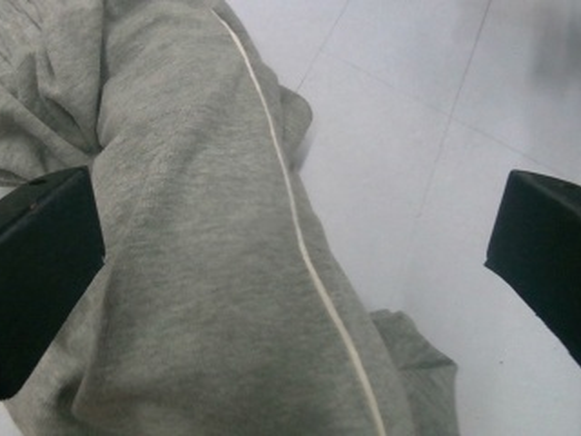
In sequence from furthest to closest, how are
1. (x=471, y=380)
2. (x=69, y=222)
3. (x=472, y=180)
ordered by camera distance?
(x=472, y=180) → (x=471, y=380) → (x=69, y=222)

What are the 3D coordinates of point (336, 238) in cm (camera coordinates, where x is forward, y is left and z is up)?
(20.0, -2.3, -1.1)

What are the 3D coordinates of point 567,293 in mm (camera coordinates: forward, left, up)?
(74, -50, -14)

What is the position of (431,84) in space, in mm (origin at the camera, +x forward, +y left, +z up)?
(256, -90, 85)

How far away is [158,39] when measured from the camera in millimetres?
146

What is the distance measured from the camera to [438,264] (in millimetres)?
209

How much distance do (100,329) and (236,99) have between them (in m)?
0.085

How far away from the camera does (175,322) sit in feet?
0.332

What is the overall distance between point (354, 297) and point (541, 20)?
295mm

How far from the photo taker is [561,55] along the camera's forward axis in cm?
29.6

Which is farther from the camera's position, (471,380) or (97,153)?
(471,380)

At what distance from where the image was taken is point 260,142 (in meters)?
0.130

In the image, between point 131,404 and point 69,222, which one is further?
point 131,404

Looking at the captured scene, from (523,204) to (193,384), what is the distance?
0.087m

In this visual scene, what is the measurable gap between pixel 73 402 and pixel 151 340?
0.032m

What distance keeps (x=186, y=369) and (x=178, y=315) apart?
1.4 centimetres

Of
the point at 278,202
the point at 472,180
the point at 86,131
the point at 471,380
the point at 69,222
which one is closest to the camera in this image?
the point at 69,222

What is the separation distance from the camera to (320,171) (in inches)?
8.36

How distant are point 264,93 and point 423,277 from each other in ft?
0.402

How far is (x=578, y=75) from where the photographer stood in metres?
0.292

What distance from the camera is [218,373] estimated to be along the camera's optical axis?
0.098 metres

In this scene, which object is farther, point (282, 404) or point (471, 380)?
point (471, 380)

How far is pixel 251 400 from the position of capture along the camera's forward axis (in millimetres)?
99
